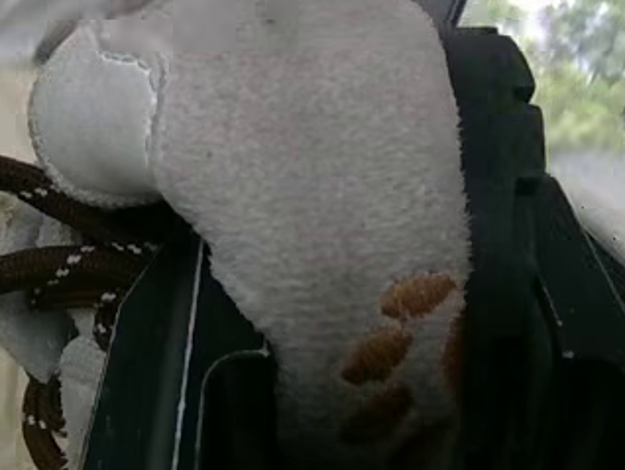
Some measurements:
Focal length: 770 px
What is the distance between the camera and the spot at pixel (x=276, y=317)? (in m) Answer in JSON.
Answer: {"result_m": 0.062}
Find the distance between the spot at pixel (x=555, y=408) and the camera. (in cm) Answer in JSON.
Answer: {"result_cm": 6.4}
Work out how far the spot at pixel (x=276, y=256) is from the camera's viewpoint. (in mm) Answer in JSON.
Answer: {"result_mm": 61}
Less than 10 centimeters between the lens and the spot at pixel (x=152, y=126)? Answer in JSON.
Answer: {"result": true}
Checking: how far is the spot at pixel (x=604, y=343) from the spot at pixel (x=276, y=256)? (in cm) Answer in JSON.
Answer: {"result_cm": 2.7}
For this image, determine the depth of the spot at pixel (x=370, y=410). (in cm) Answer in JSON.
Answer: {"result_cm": 6.6}
